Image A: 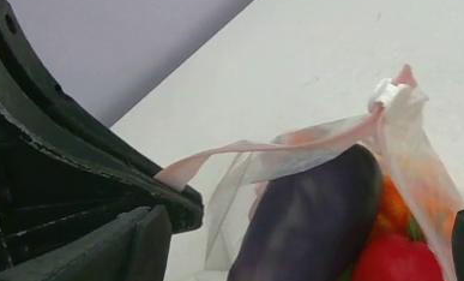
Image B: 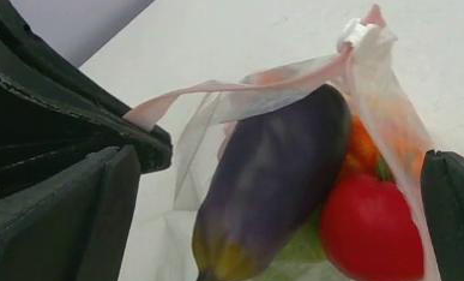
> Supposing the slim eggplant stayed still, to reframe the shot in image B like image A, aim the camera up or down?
up
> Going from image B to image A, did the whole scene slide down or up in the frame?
down
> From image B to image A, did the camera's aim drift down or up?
up
